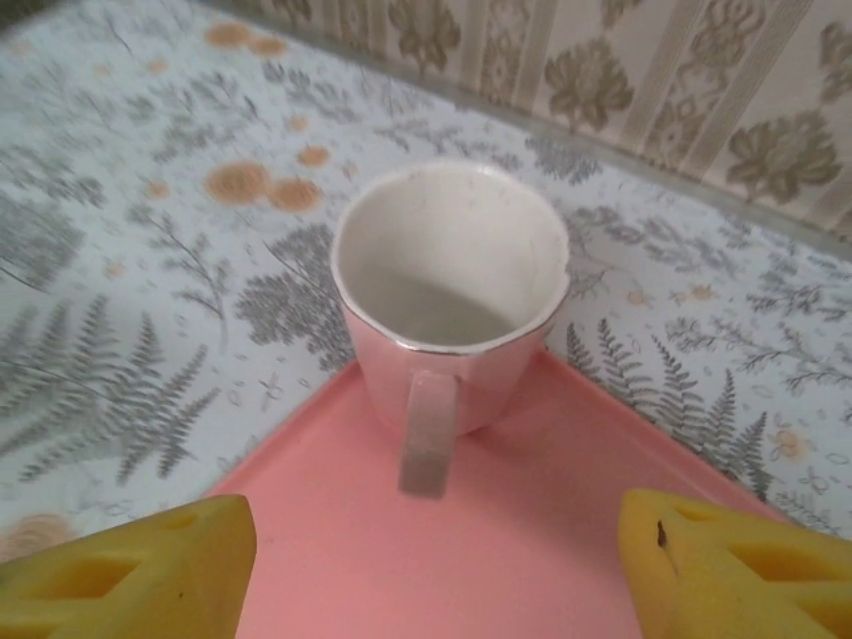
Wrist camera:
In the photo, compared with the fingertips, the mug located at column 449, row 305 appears higher.
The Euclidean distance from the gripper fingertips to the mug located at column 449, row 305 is 14.0cm.
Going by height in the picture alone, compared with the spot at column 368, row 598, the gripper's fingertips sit higher.
